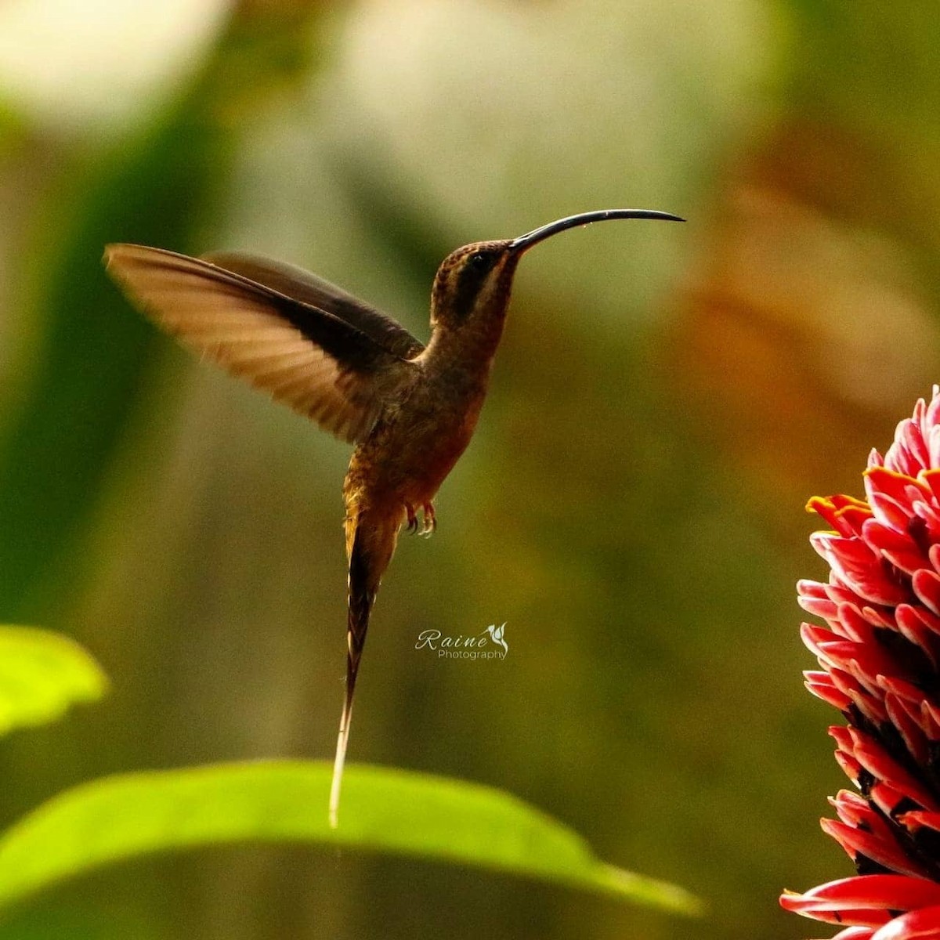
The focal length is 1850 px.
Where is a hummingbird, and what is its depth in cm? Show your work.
Position in the image: (353, 377)
Edges: (259, 255), (433, 528)
Size in pixels = sqrt((433 - 259)^2 + (528 - 255)^2) = 324 px
Physical size: about 6.9 cm
Depth = focal length * physical size / size in pixels = 1850 * 6.9 / 324 = 39.4 cm
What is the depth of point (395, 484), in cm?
39.6
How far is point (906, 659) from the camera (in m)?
0.345
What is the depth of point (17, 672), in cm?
50.6
